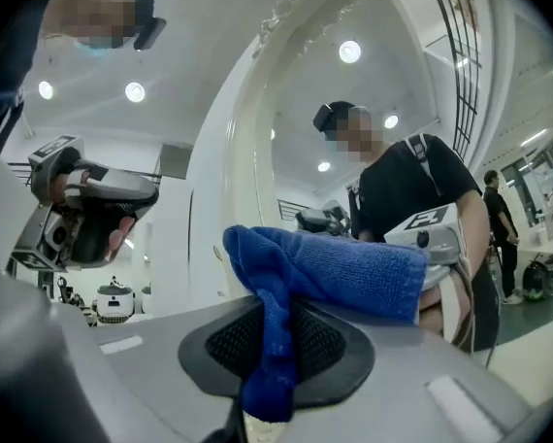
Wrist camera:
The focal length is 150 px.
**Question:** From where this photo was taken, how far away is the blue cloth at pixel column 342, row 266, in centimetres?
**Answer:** Approximately 8.2cm.

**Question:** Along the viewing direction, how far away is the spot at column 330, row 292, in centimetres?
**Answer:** Approximately 8.7cm.

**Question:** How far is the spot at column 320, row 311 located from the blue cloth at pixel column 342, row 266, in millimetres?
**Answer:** Approximately 30mm.

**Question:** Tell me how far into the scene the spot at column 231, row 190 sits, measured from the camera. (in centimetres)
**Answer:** Approximately 18.5cm.

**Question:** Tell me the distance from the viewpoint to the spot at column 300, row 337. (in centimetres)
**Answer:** Approximately 8.6cm.

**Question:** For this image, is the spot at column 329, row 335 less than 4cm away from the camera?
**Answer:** Nope.

